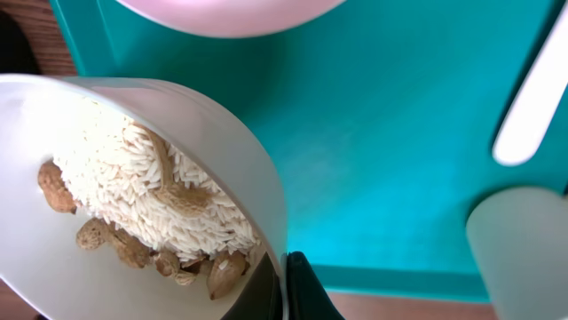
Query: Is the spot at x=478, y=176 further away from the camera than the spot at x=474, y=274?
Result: No
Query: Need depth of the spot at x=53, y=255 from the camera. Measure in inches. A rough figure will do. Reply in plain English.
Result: Looks like 5 inches.
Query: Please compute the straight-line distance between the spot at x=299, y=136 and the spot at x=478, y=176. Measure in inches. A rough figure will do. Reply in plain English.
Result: I'd say 4 inches.
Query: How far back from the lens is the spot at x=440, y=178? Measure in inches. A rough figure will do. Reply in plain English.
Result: Depth: 7 inches.
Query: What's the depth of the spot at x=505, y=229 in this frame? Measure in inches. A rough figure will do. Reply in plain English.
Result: Roughly 6 inches.
